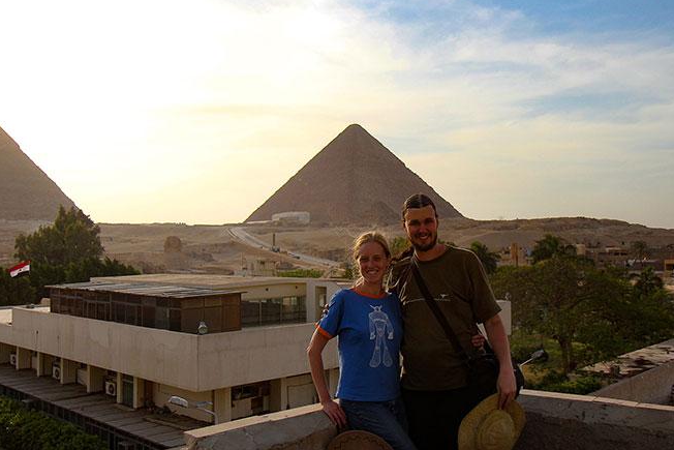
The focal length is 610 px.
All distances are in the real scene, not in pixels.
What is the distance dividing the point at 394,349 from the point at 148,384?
15581 millimetres

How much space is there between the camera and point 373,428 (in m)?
3.15

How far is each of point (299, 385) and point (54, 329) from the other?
27.5ft

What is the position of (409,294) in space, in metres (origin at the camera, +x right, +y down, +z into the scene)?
(0.40, 0.38, 3.32)

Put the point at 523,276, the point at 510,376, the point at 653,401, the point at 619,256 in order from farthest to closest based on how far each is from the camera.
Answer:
the point at 619,256
the point at 523,276
the point at 653,401
the point at 510,376

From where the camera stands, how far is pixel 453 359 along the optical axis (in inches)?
127

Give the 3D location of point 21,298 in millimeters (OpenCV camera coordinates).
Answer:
(-17534, 4083, 34323)

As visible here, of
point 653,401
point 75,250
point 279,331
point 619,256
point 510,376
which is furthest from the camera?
point 619,256

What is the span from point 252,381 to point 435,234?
1319 cm

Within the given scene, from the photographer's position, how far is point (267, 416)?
10.9 ft

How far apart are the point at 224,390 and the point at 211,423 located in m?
0.94

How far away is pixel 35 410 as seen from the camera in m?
18.2

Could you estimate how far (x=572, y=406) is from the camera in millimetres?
3470

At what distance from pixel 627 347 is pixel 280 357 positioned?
15.8m

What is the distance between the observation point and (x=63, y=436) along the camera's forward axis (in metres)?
14.4

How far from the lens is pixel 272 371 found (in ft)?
52.6

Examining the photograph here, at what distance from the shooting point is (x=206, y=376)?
1456 centimetres

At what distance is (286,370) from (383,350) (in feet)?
45.0

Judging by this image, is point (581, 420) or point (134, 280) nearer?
point (581, 420)

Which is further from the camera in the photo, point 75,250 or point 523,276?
point 75,250

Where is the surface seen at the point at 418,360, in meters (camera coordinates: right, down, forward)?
(0.43, 0.72, 3.25)

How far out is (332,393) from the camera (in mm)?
18427

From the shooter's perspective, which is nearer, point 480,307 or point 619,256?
point 480,307
